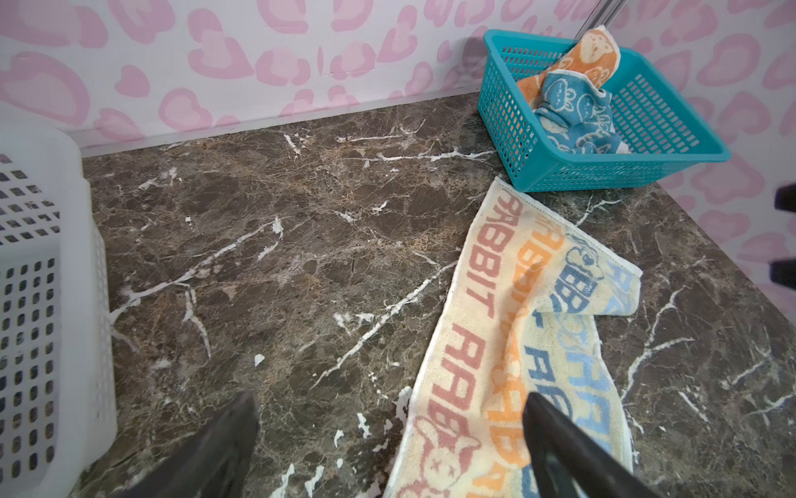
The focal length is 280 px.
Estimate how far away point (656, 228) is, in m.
0.476
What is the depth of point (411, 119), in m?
0.473
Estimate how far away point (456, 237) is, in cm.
38.6
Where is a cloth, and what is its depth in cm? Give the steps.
Pixel: (537, 277)
Edges: (433, 335), (614, 386)
Size in the image = √((614 - 433)² + (386 - 335)²) = 188 px
Real size ≈ 22.6 cm
Depth = focal length · real size / size in the image = 280 · 22.6 / 188 = 33.7 cm
